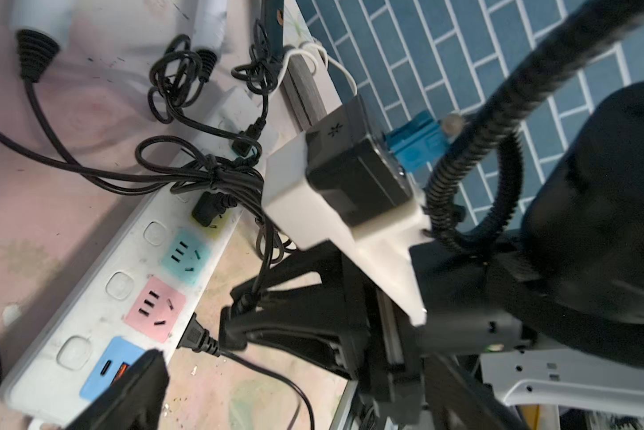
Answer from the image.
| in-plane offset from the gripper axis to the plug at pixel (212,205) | Left: 7.3cm / down: 4.6cm |
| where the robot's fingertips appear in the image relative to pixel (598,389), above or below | Above |
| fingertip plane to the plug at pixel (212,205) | 16.2cm |
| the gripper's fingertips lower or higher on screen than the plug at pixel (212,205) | Lower |
